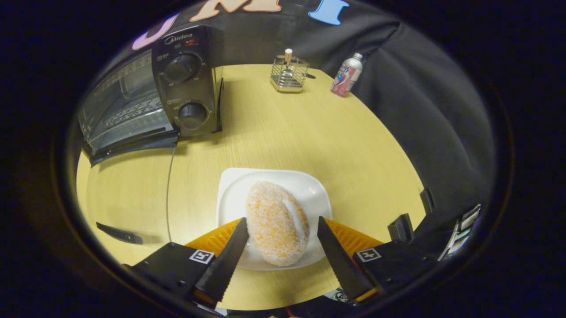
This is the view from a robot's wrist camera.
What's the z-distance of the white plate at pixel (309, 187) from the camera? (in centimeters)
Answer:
That's 18.8 cm.
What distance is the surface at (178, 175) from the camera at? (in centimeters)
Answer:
Roughly 16.3 cm.
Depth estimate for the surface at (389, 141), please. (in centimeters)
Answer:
I'd say 31.6 cm.
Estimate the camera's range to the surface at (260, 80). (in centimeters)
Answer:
Depth: 34.5 cm.
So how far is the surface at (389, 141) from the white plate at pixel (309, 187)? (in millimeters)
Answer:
That's roughly 302 mm.
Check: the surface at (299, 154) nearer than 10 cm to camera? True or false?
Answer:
false
